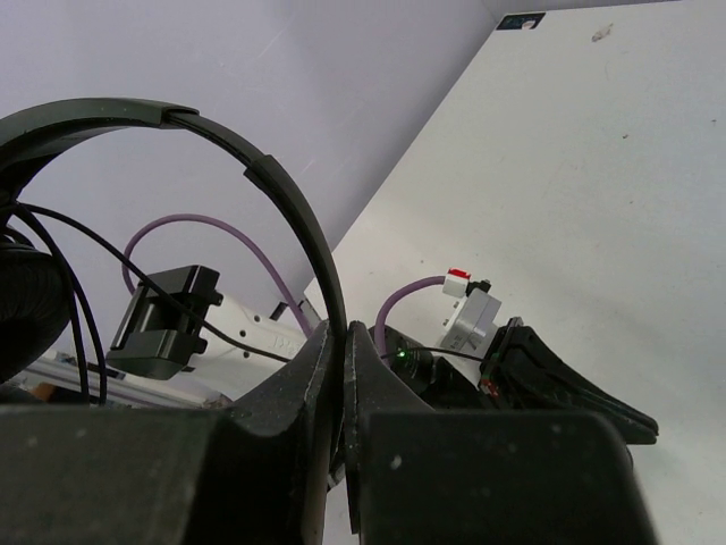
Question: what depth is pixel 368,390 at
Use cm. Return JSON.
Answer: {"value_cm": 8.5}

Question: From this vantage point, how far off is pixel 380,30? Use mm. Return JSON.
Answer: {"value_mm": 824}

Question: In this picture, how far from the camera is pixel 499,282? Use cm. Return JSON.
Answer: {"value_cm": 60.6}

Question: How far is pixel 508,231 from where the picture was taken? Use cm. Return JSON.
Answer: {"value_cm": 63.2}

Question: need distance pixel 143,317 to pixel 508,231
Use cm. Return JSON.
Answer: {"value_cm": 47.9}

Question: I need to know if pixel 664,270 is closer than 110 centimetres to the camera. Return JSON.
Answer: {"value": true}

